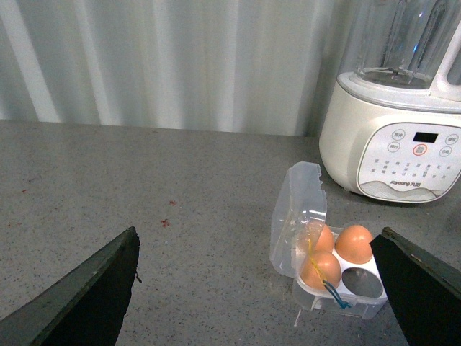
Are the fingers to the right of the egg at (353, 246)? Reply YES or NO. -> NO
As seen in the picture, which way should the gripper move horizontally to close the gap between itself and the box at (301, 202)? -> right
